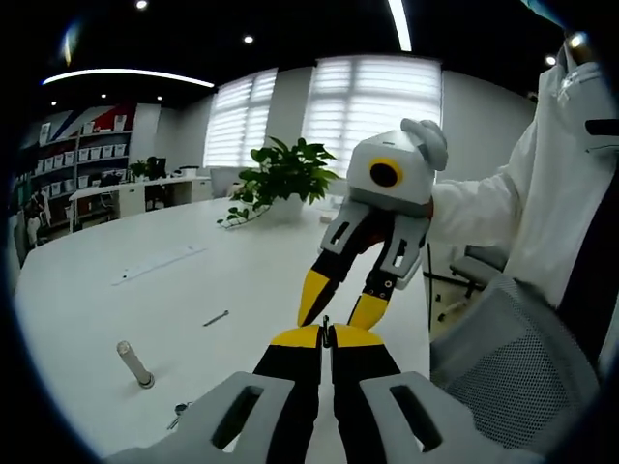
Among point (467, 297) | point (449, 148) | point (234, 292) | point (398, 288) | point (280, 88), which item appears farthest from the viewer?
point (280, 88)

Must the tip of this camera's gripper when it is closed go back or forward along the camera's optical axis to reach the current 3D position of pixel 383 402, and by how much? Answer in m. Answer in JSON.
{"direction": "back", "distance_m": 0.072}

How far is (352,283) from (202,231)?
52.6 centimetres

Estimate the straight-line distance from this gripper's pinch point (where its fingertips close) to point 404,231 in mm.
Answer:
107

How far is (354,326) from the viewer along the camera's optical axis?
0.138 metres

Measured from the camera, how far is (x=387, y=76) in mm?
1893

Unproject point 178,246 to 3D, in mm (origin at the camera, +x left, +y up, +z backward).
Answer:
(412, -32, -481)

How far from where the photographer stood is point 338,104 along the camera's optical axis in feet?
7.335

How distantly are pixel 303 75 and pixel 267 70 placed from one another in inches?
35.19

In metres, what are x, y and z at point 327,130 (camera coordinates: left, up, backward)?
(-0.067, 1.353, -2.367)

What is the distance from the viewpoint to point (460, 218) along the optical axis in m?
0.214

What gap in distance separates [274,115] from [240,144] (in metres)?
0.863

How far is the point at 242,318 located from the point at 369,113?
2.538m

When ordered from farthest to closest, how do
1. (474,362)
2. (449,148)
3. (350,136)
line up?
1. (350,136)
2. (449,148)
3. (474,362)

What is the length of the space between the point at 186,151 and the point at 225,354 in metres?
5.117

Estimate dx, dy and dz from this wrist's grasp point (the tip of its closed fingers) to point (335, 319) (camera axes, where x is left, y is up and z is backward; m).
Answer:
(-0.019, -0.084, -0.212)

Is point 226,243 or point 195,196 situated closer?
point 226,243

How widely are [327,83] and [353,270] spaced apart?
2745mm

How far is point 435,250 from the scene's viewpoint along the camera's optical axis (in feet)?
6.968

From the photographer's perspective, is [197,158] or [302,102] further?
[197,158]

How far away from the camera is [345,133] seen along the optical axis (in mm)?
2290

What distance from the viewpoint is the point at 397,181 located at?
0.146m

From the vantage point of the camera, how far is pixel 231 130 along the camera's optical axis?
10.142 ft

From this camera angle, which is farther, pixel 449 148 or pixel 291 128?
pixel 291 128

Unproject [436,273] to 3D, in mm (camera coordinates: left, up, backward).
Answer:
(-1378, -450, -2158)

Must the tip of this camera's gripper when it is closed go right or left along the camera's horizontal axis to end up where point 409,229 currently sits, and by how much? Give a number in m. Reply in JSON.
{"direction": "right", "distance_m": 0.073}

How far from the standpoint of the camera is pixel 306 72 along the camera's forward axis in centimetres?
223.9
